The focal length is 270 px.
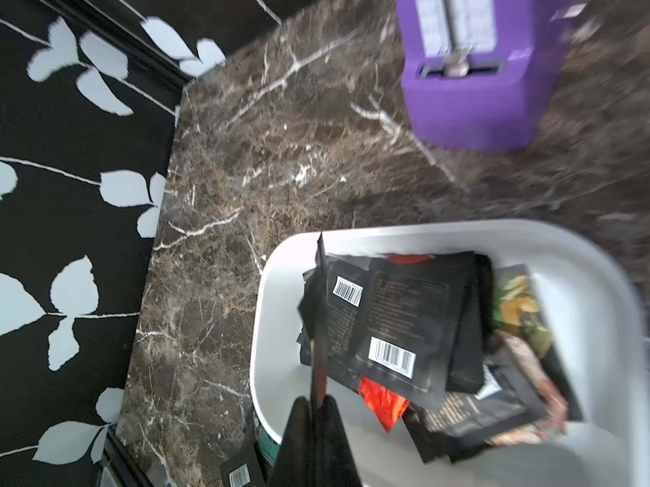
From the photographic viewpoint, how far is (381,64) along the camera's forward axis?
312 mm

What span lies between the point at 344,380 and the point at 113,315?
0.538m

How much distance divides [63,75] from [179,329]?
0.465m

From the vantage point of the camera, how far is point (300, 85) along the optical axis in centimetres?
38.2

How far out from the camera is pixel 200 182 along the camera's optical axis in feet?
1.618

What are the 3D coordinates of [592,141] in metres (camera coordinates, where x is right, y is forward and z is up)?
(0.182, 0.199, 0.065)

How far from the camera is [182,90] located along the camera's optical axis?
0.618 metres

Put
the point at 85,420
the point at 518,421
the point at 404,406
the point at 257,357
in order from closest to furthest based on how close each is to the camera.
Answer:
the point at 518,421
the point at 404,406
the point at 257,357
the point at 85,420

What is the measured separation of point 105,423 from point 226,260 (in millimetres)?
450

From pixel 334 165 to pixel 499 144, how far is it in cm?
16.0

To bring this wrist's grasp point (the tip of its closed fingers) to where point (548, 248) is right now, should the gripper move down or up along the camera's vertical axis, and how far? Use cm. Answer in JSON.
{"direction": "up", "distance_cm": 5.0}

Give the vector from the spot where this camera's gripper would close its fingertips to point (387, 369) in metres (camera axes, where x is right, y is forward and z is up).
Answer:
(0.050, 0.105, -0.032)

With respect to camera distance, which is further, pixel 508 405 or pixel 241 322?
pixel 241 322

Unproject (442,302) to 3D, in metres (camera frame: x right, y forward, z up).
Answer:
(0.079, 0.191, -0.038)

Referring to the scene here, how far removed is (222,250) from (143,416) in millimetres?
325

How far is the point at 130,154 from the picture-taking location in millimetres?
548

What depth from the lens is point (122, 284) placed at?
542mm

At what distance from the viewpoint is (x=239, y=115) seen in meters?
0.457

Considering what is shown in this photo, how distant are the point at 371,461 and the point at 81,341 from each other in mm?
581

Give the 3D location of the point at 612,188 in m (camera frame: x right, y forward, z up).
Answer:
(0.185, 0.189, 0.033)

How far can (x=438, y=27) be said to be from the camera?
6.92 inches

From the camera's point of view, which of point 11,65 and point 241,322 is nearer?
point 241,322

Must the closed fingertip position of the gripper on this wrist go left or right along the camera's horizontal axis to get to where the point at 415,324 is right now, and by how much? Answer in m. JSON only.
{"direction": "right", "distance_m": 0.068}

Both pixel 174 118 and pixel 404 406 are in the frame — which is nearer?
pixel 404 406

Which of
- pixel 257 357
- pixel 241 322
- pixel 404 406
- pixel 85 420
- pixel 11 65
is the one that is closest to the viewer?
pixel 404 406

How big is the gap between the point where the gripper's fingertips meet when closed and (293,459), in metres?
0.032

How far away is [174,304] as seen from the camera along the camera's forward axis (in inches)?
18.52
